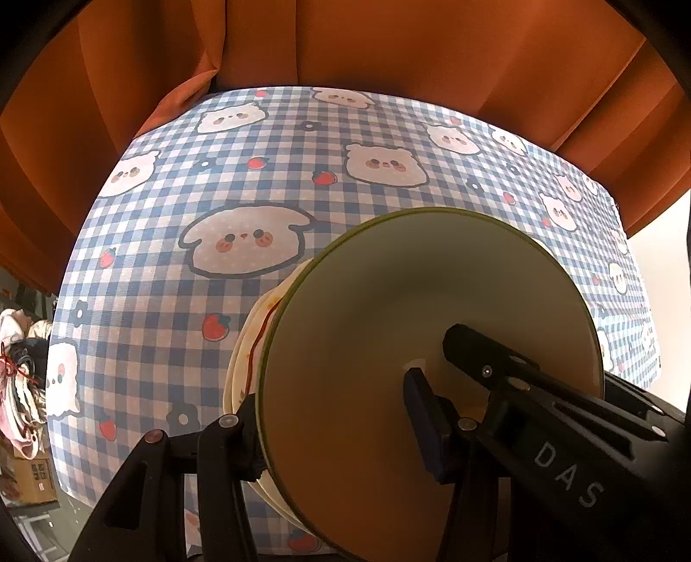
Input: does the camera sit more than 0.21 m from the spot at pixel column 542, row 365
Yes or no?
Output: No.
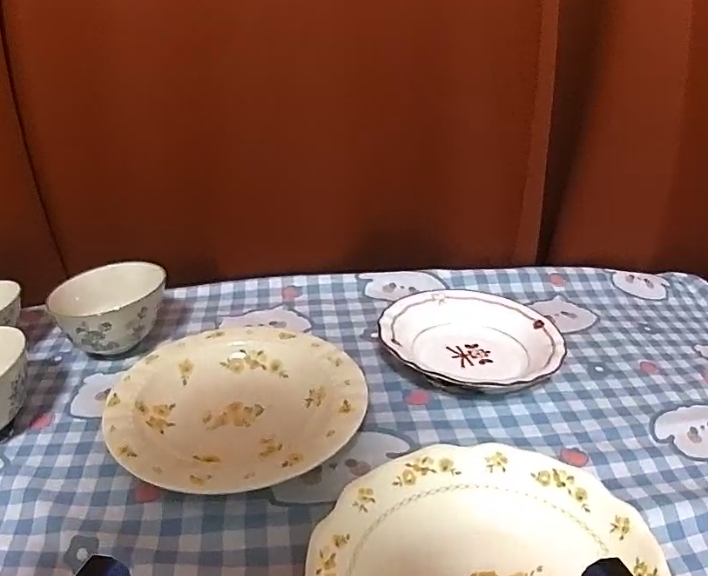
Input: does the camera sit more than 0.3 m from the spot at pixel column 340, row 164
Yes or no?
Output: Yes.
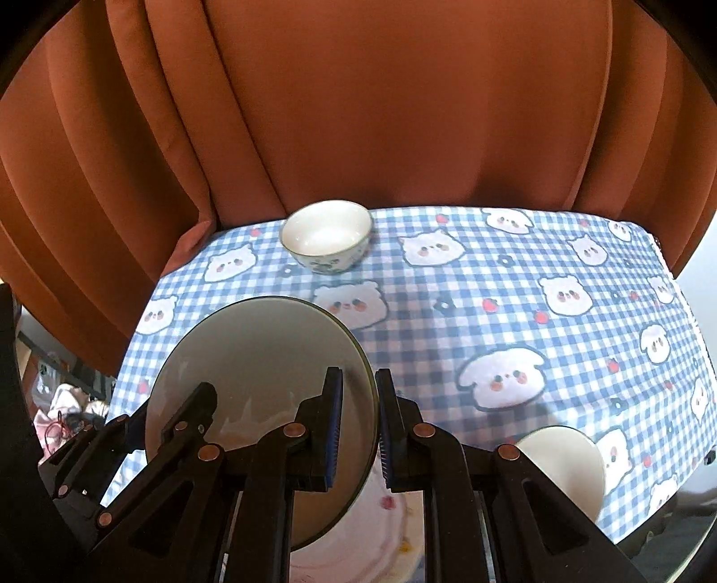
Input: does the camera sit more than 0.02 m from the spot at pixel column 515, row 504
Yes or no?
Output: Yes.
